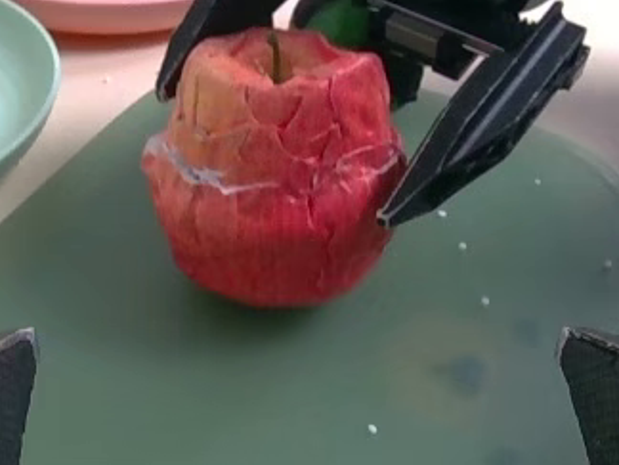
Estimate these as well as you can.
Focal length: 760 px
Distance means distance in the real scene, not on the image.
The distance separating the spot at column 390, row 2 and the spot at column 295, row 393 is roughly 12.9cm.
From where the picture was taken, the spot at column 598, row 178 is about 31.5cm away.
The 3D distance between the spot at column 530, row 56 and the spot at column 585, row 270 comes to 9.5cm.
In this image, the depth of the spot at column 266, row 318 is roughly 22.5cm.
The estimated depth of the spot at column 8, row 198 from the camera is 25.6cm.
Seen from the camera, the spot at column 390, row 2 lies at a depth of 25.1cm.
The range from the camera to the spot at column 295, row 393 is 20.5cm.
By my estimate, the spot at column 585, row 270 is 26.6cm from the camera.
